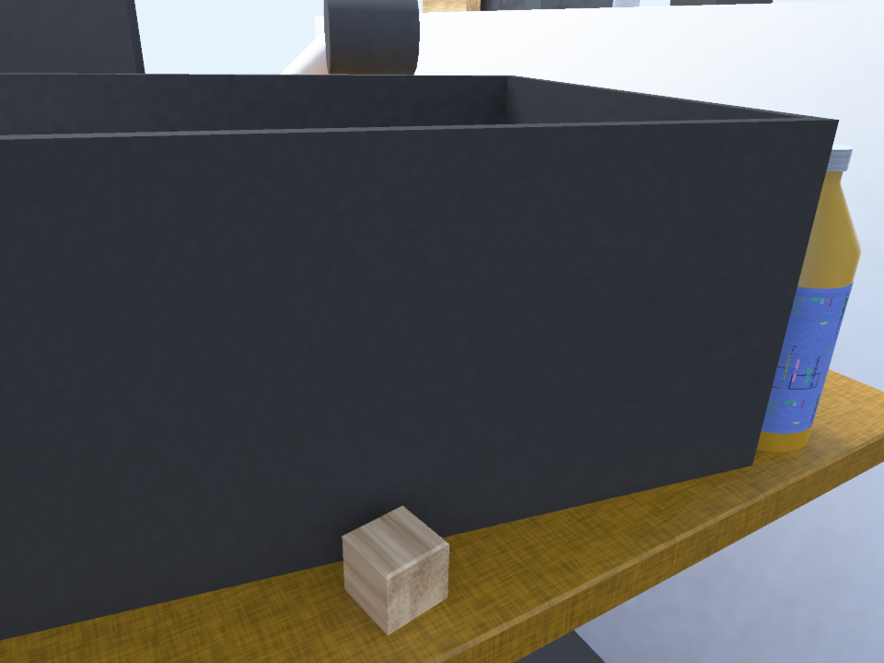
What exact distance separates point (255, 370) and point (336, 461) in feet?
0.214

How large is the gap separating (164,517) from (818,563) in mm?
857

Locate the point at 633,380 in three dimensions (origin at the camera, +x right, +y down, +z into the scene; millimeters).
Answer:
(108, 28, 378)

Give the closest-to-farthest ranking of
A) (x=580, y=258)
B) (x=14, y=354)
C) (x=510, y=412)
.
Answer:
(x=14, y=354) → (x=580, y=258) → (x=510, y=412)

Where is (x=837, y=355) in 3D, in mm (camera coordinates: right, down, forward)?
(467, 29, 792)

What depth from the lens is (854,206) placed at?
0.743 meters

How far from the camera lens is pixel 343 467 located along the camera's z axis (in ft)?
1.092

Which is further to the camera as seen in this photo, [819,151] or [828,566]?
[828,566]

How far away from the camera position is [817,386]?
444mm

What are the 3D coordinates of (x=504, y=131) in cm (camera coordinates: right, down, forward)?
(2.7, -8.8, 29.3)

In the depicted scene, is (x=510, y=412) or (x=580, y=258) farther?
(x=510, y=412)

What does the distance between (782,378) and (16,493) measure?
43.2cm

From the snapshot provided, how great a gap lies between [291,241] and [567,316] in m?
0.146

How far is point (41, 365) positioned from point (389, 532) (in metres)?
0.167

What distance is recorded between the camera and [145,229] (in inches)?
10.17

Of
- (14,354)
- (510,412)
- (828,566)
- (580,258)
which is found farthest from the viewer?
(828,566)

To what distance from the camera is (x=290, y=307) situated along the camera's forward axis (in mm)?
291

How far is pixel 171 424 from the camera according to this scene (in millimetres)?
293

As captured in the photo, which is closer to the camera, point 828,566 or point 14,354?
point 14,354

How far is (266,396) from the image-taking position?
0.303 meters

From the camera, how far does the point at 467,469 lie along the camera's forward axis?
361 millimetres

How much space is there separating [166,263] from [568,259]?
18.4 centimetres

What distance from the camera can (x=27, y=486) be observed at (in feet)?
0.923
